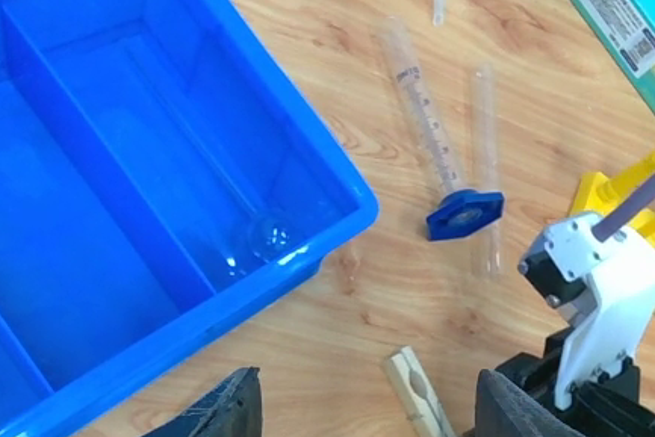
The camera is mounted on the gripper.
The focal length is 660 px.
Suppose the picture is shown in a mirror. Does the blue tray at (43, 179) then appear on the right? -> Yes.
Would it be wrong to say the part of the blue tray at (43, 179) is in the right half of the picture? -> Yes.
